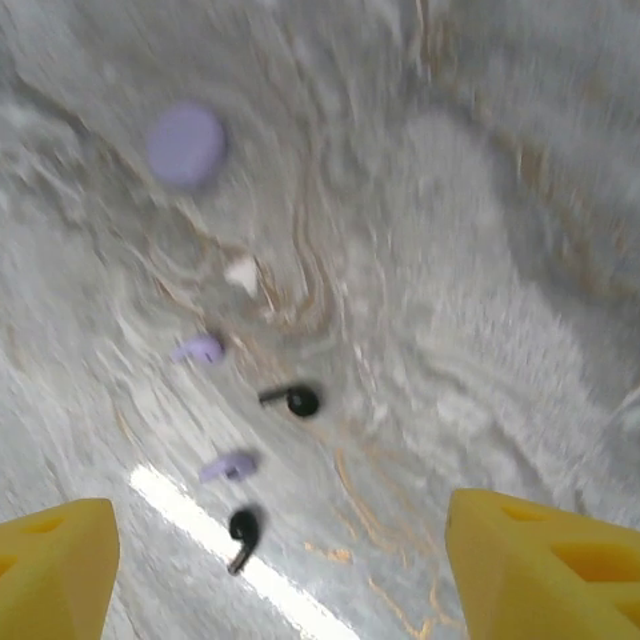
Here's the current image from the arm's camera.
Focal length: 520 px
Is my end effector aligned on the pale purple earbud at pixel (207, 350) inside 4 centimetres?
A) No B) Yes
Answer:
A
How far does the round pale purple case at pixel (186, 147) sit to either side of the jaws?
A) left: 5.0 centimetres B) right: 5.0 centimetres
Answer:
A
In the end effector frame, what up/down move lines me up with the black earbud at pixel (244, 530)?
A) up: 13.4 centimetres B) down: 13.4 centimetres
Answer:
B
Along the direction of approach, how far does the black earbud at pixel (244, 530) lie ahead of the tips?
A) 42.6 centimetres B) 12.1 centimetres C) 22.7 centimetres
Answer:
B
Looking at the gripper, is the black earbud at pixel (244, 530) off to its left or its right?
A) left B) right
Answer:
A
How far forward until the jaws are level with the pale purple earbud at pixel (207, 350)?
A) 17.7 centimetres B) 8.4 centimetres
Answer:
A
Going 20 centimetres along the direction the fingers point: short of the round pale purple case at pixel (186, 147) still?
A) No B) Yes
Answer:
B
